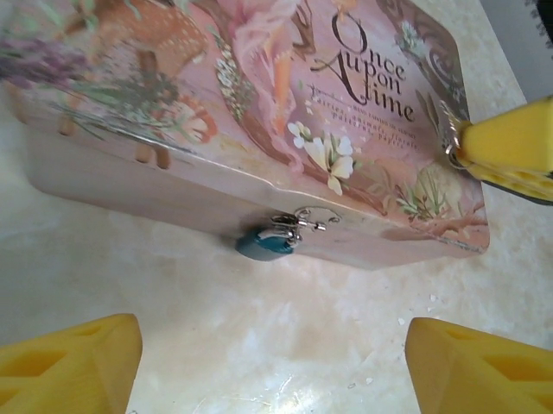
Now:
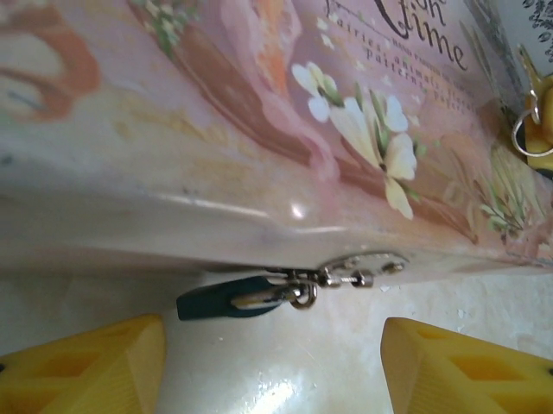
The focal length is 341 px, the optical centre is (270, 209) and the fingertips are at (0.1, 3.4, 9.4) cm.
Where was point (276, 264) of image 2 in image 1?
[274, 208]
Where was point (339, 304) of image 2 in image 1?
[323, 267]
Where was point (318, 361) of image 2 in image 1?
[303, 299]
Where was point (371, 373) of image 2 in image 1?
[342, 320]
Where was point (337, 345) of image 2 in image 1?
[318, 293]
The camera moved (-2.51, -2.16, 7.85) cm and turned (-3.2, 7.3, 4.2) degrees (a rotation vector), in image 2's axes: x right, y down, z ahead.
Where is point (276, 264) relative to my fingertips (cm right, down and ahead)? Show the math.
In image 1: (274, 208)
Lens distortion: small
Without the rotation = (274, 208) rotated by (3.2, -7.3, -4.2) degrees = (230, 190)
Shift in y = 190 − 264 = -74 px
Pixels from centre = 190 − 209 = -19 px
Depth = (focal length × move down − pixels from centre × move ahead) / shift = (341 × (-2.16) − (-19) × 7.85) / (-74) = (-736.56 − (-149.15)) / (-74) = -587.41 / (-74) = 7.9 cm
Right of the camera = (x − centre x) × depth / focal length = (276 − 270) × 7.9 / 341 = 0.1 cm
Down from the camera = (y − centre y) × depth / focal length = (264 − 209) × 7.9 / 341 = 1.3 cm
Offset = (right, down, depth) − fingertips = (0.1, 1.3, 7.9) − (0.1, 3.4, 9.4) = (0.0, -2.1, -1.5) cm
Between the fingers? no
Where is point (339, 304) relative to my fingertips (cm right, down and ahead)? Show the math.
In image 1: (323, 267)
Lens distortion: small
Without the rotation = (323, 267) rotated by (3.2, -7.3, -4.2) degrees = (282, 245)
Shift in y = 245 − 304 = -59 px
Pixels from centre = 245 − 209 = 36 px
Depth = (focal length × move down − pixels from centre × move ahead) / shift = (341 × (-2.16) − 36 × 7.85) / (-59) = (-736.56 − 282.6) / (-59) = -1019.16 / (-59) = 17.3 cm
Right of the camera = (x − centre x) × depth / focal length = (339 − 270) × 17.3 / 341 = 3.5 cm
Down from the camera = (y − centre y) × depth / focal length = (304 − 209) × 17.3 / 341 = 4.8 cm
Offset = (right, down, depth) − fingertips = (3.5, 4.8, 17.3) − (0.1, 3.4, 9.4) = (3.4, 1.4, 7.9) cm
Between the fingers? no
